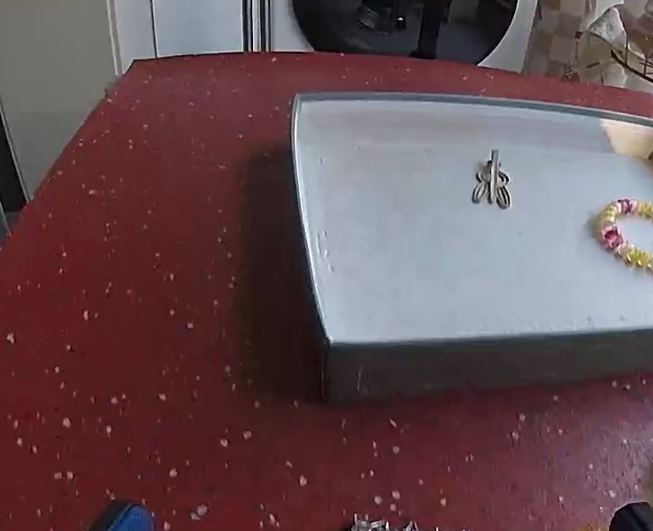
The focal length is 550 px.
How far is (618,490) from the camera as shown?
0.576ft

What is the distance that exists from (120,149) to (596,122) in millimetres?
345

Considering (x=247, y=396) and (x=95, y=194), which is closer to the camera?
(x=247, y=396)

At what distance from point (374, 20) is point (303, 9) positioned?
16.2 centimetres

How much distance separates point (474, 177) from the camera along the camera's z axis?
32.9cm

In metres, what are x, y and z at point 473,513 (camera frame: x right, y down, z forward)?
(0.051, 0.086, 0.172)

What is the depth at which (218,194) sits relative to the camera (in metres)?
0.318

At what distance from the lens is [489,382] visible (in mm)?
208

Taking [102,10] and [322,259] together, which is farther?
[102,10]

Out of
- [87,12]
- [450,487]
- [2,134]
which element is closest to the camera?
[450,487]

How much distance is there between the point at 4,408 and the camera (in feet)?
0.673

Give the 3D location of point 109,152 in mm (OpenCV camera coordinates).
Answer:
(-154, -84, 363)

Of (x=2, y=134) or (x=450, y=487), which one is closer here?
(x=450, y=487)

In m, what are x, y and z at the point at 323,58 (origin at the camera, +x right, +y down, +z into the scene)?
(-0.006, -0.197, 0.494)

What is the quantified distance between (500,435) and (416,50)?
1165 mm

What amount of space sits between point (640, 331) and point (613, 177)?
0.636 ft

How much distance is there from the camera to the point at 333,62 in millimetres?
486

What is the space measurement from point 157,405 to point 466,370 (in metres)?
0.123

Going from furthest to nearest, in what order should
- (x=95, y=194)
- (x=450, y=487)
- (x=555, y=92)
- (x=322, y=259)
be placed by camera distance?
(x=555, y=92) > (x=95, y=194) > (x=322, y=259) > (x=450, y=487)

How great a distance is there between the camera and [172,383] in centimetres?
21.6

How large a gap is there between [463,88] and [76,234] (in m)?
0.339

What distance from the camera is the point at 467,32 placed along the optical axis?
1164 mm

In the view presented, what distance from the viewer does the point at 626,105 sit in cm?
47.0
